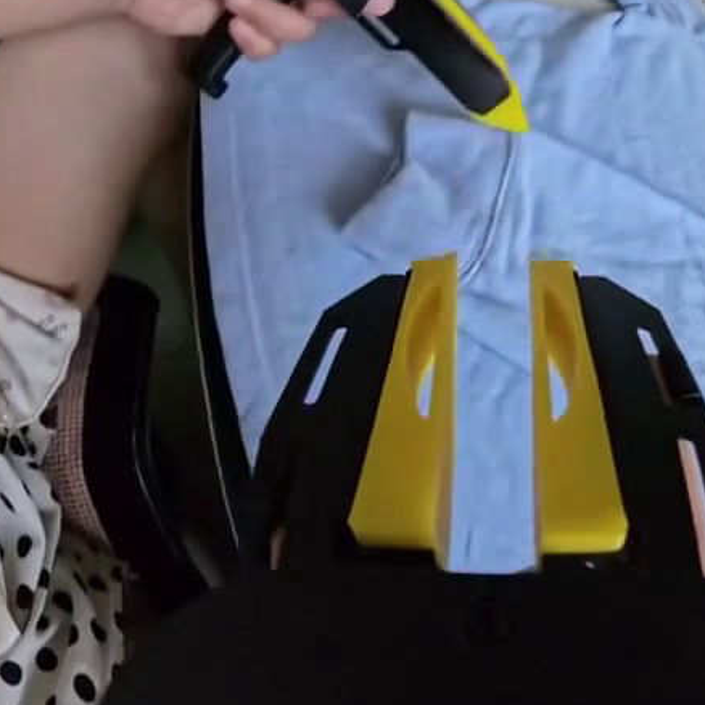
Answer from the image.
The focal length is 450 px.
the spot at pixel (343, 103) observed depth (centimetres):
30.3
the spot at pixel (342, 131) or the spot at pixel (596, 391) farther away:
spot at pixel (342, 131)
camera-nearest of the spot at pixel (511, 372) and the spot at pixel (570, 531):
spot at pixel (570, 531)
